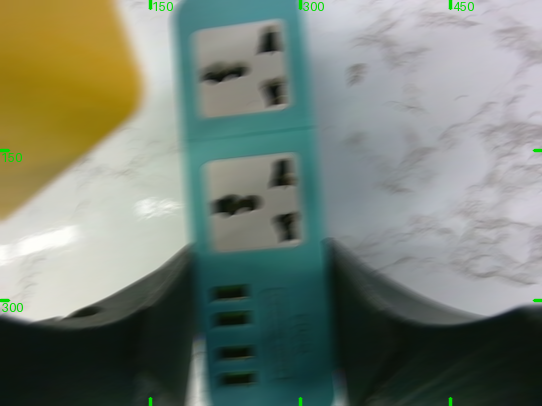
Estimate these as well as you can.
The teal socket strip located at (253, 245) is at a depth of 11.8 cm.
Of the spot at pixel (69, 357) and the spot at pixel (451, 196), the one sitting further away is the spot at pixel (451, 196).
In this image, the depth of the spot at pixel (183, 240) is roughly 16.4 cm.
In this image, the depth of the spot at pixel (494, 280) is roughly 14.3 cm.
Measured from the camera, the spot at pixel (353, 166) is 15.5 cm away.
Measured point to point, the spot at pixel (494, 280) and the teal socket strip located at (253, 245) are 10.9 cm apart.
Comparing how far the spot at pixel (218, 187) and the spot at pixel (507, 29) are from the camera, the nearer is the spot at pixel (218, 187).
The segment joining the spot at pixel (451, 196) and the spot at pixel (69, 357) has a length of 15.1 cm.
